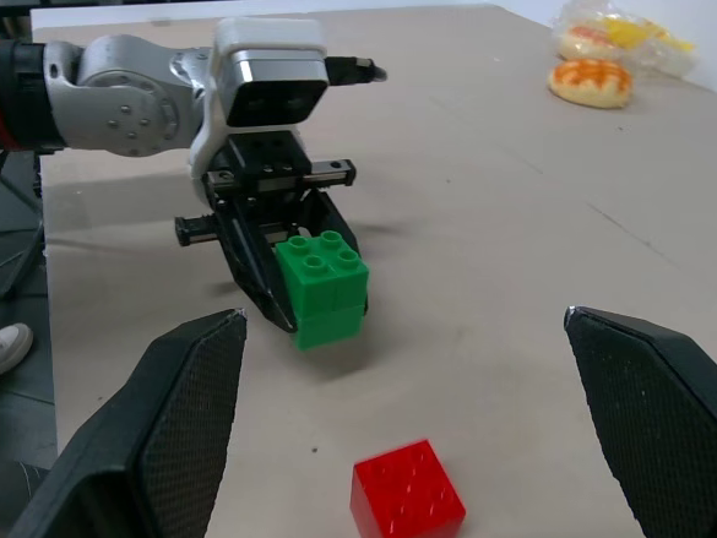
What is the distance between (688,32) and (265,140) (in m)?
0.66

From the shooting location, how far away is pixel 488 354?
25.8cm

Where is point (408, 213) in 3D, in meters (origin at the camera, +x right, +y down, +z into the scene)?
(0.037, -0.040, 0.356)

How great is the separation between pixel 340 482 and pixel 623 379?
14.9 centimetres

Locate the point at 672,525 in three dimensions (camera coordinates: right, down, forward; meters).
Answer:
(0.045, 0.037, 0.068)

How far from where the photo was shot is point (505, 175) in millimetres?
412

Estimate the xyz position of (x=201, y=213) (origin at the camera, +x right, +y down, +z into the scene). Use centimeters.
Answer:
(-10.9, -3.8, 34.0)

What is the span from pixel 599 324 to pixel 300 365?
0.18 m

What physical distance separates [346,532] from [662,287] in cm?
24.7

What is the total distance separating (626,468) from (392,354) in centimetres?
17.7

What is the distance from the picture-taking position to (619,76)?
1.854ft

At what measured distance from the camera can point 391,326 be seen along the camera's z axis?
26.9cm

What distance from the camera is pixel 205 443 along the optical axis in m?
0.07

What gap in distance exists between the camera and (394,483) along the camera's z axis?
0.548 feet

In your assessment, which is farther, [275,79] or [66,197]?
[66,197]

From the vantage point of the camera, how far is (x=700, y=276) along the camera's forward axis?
315 mm

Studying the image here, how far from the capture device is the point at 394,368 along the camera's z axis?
0.25 metres

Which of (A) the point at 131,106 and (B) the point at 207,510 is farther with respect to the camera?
(A) the point at 131,106

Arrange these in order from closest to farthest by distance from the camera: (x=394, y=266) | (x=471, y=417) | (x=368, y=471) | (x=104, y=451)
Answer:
(x=104, y=451) → (x=368, y=471) → (x=471, y=417) → (x=394, y=266)

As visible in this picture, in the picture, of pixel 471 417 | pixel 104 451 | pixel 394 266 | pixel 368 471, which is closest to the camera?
pixel 104 451

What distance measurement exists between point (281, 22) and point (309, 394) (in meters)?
0.17

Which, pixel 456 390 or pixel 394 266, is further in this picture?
pixel 394 266

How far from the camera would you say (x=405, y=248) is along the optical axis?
323mm
